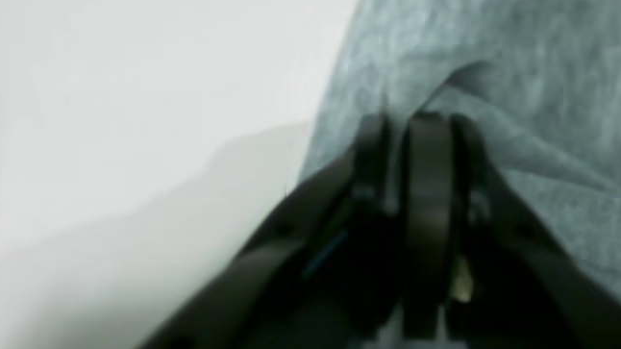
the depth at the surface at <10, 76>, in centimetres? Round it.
approximately 11 cm
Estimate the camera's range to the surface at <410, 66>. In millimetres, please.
approximately 115 mm
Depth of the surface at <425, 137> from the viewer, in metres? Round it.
approximately 0.10 m
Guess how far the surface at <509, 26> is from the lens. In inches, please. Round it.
approximately 5 in
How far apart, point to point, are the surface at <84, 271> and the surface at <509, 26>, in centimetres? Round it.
approximately 11 cm
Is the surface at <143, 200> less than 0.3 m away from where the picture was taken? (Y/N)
Y
